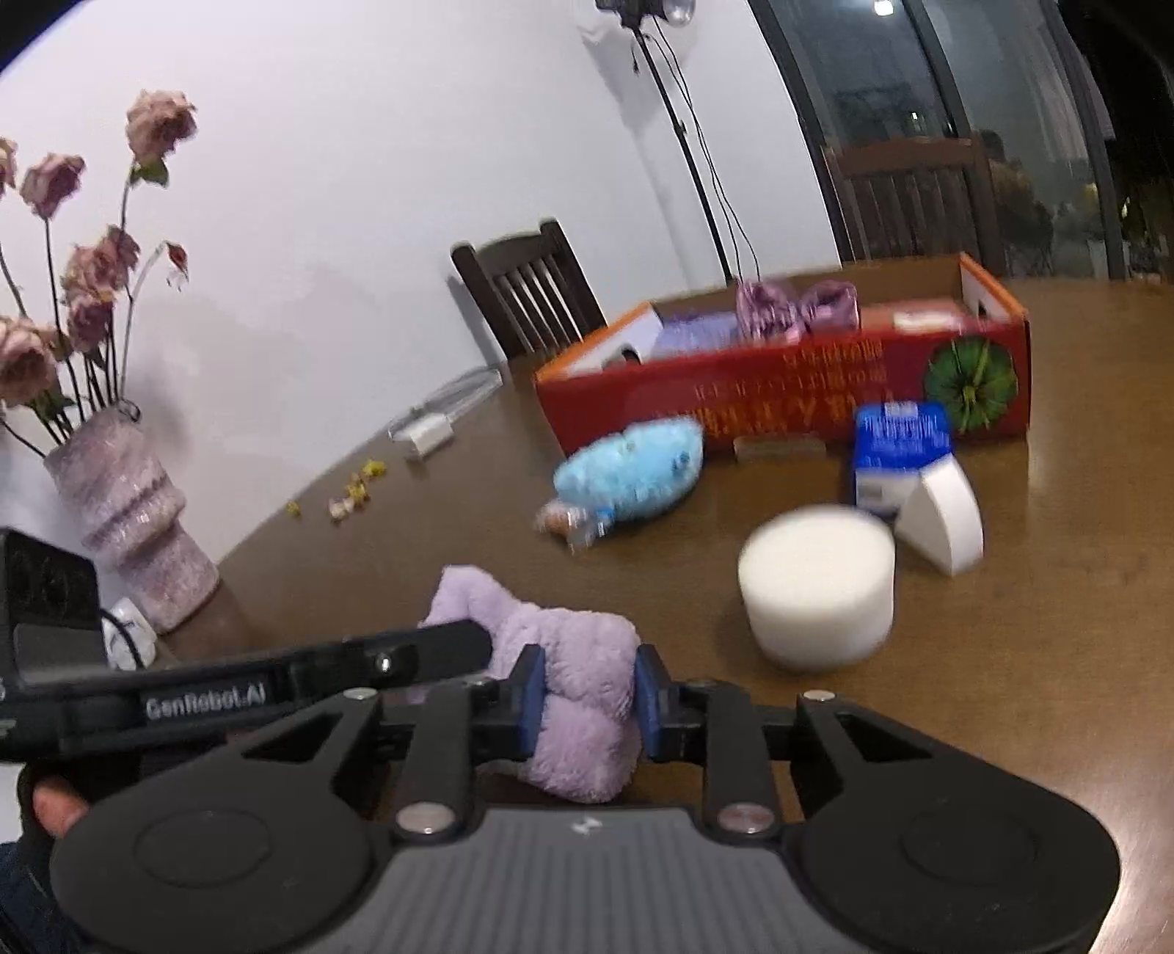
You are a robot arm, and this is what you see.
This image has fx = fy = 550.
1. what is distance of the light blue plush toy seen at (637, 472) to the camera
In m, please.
about 0.291 meters
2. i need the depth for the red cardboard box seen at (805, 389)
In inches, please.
about 11.3 inches
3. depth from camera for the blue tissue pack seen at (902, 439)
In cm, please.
about 23.5 centimeters
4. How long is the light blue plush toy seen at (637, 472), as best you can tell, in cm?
about 9.0 centimeters
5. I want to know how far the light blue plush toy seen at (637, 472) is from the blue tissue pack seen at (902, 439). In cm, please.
about 14.1 centimeters
